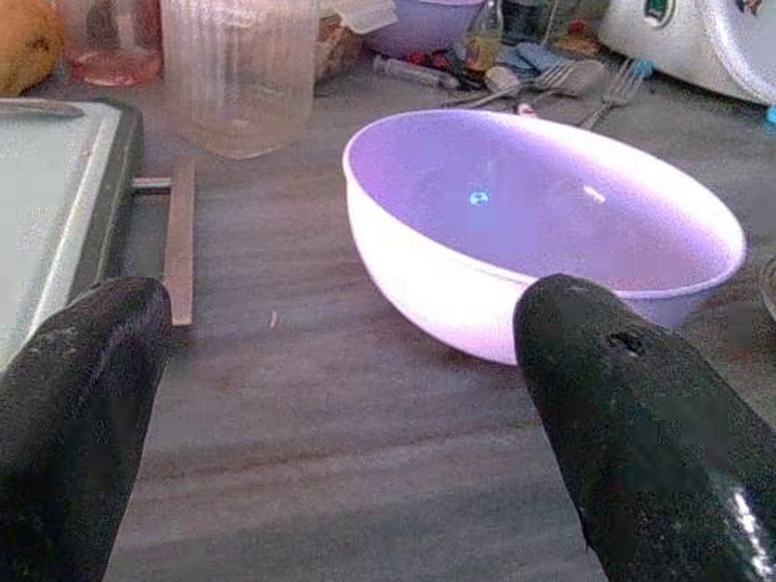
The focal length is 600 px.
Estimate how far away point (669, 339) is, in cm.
7.5
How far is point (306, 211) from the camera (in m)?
0.298
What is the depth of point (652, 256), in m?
0.226
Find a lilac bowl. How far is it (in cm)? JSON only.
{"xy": [474, 204], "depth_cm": 27.1}
